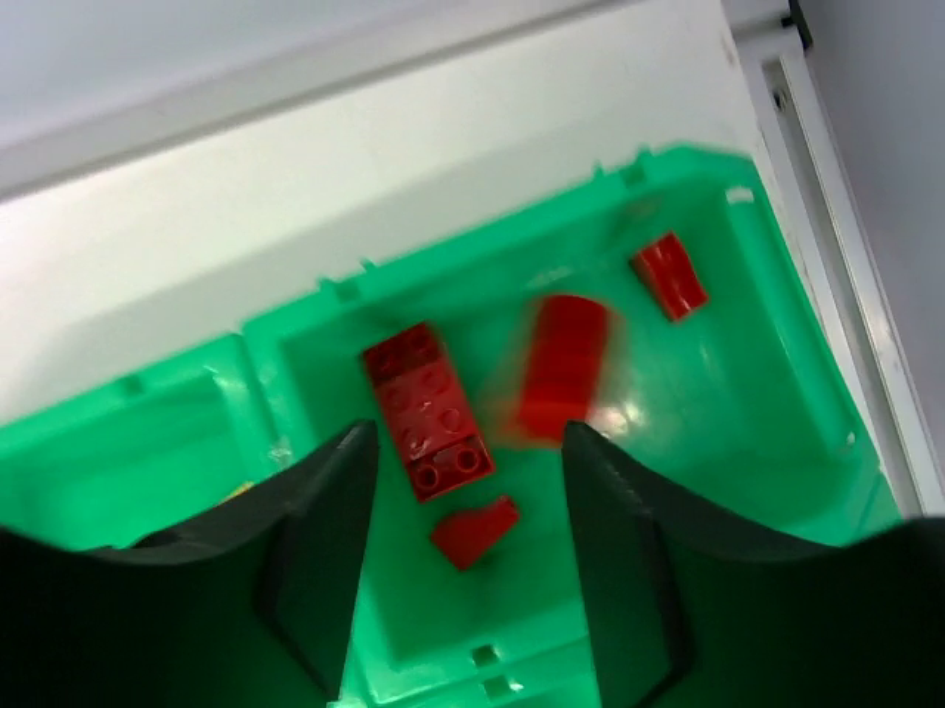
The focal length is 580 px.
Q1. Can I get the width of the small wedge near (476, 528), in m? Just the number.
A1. 0.017

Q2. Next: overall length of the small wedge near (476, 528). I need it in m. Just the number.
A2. 0.033

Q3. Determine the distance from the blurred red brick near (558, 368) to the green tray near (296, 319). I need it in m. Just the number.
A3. 0.096

